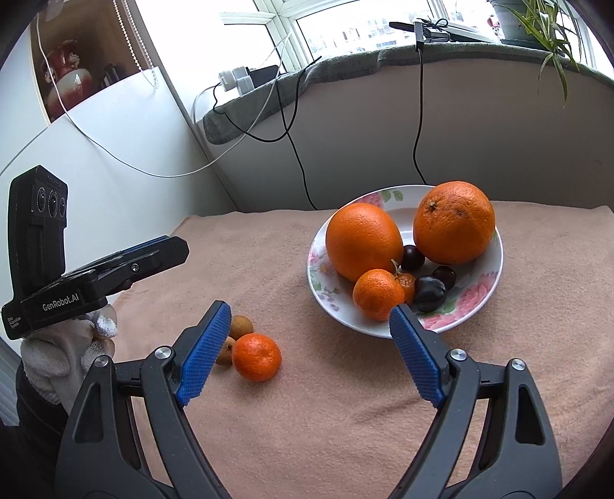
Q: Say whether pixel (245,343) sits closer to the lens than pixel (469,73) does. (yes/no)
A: yes
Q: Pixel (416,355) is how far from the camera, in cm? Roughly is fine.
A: Roughly 8 centimeters.
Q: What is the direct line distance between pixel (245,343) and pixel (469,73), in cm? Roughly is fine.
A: Somewhere around 44 centimeters.
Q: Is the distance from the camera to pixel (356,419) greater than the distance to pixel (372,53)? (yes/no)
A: no
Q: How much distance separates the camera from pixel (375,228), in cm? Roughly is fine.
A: Around 17 centimeters.
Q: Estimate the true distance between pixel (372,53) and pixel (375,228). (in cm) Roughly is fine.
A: Just about 29 centimeters.
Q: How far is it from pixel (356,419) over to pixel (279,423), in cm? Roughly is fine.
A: About 6 centimeters.
